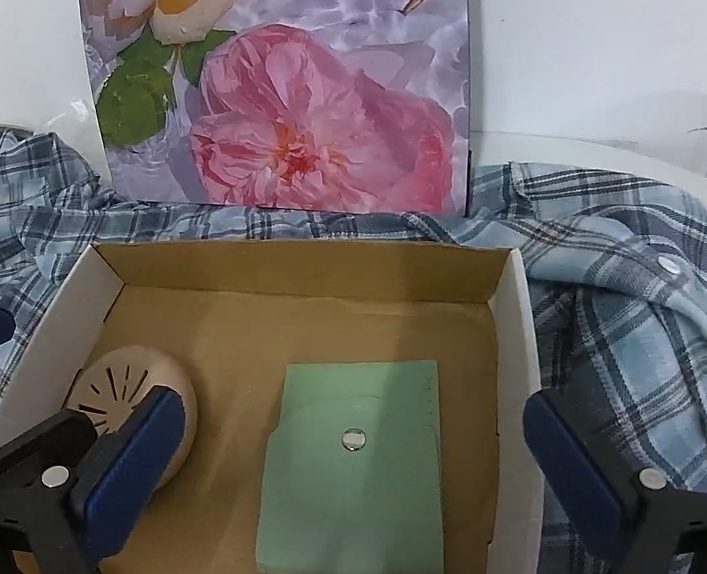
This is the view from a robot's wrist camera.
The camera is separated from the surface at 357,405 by 17 centimeters.
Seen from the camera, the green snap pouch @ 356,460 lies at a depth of 15 centimeters.
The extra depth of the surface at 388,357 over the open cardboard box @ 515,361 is 4 centimeters.
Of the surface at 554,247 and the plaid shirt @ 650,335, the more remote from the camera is the surface at 554,247.
